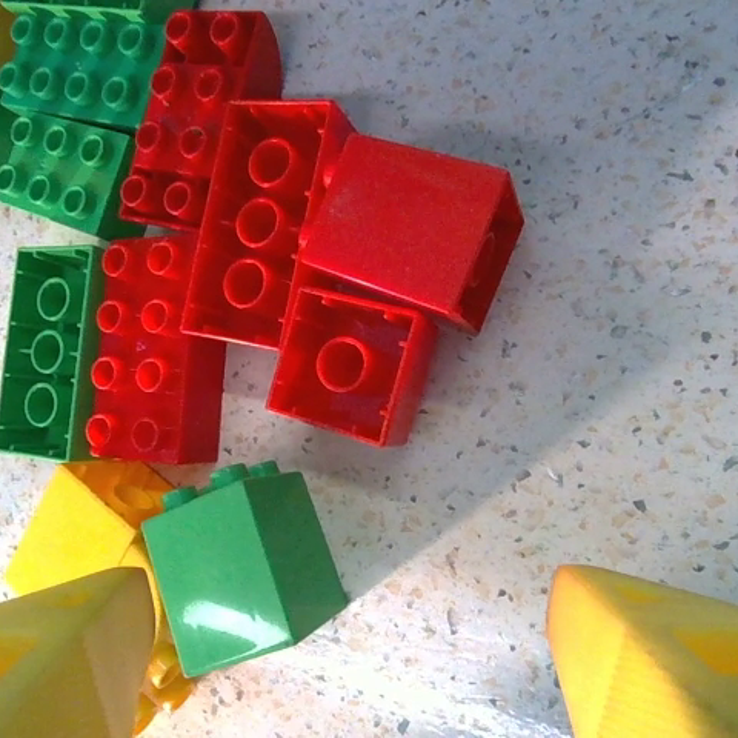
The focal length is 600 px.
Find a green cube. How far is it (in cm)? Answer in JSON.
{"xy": [245, 566], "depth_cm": 13.6}
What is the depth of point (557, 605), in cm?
9.1
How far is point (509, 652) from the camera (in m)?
0.14
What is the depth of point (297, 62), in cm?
18.0
